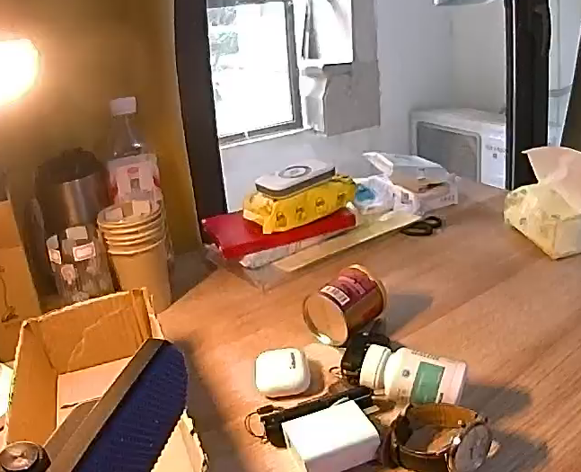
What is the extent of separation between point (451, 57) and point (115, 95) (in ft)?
7.748

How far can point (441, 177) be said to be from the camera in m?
0.764

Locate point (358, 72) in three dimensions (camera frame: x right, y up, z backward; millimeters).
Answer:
(306, 759, -2485)

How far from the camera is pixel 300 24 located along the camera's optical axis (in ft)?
7.898

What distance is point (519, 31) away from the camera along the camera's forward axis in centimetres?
114.3

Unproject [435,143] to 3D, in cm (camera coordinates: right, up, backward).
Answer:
(70.7, 45.4, -263.0)

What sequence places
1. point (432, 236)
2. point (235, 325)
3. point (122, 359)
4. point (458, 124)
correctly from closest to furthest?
point (122, 359)
point (235, 325)
point (432, 236)
point (458, 124)

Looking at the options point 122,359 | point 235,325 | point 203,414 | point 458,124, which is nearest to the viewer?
point 203,414

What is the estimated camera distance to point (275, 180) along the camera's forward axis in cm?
69.7

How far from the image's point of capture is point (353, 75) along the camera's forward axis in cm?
246.3

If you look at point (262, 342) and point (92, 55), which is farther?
point (92, 55)

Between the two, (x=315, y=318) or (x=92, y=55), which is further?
(x=92, y=55)

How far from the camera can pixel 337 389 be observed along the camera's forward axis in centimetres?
44.1

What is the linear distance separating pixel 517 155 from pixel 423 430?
1.049 m

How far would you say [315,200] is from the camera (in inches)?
27.37

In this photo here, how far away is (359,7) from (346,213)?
74.89 inches

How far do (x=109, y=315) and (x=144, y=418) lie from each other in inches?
16.81

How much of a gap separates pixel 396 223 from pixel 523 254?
0.600 feet

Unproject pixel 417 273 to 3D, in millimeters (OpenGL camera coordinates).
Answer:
(142, -44, -616)

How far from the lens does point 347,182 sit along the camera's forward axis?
719 mm

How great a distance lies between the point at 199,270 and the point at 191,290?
0.055m

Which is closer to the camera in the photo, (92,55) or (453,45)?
(92,55)

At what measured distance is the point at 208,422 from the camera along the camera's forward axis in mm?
432
